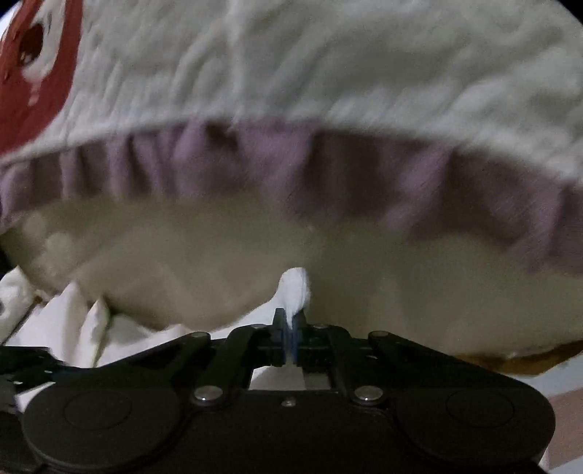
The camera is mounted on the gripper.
[request] Which sits further from the lens, the spot at [299, 222] or the spot at [474, 101]?
[reply] The spot at [299, 222]
[request] What depth does the camera see the spot at [429, 55] at in centimeters?
[reply] 6.5 cm
[request] Work out how far the spot at [150, 402] is from the camera's viewpoint. (in centimeters)
[reply] 4.8 cm
[request] Give me the depth of the spot at [104, 340]. (in centimeters)
[reply] 24.7 cm
[request] What distance is the spot at [167, 146] from the camera at in centimeters?
[reply] 12.5 cm
[request] Please report the distance between the lens and the spot at [376, 267]. (in centimeters)
[reply] 14.0 cm
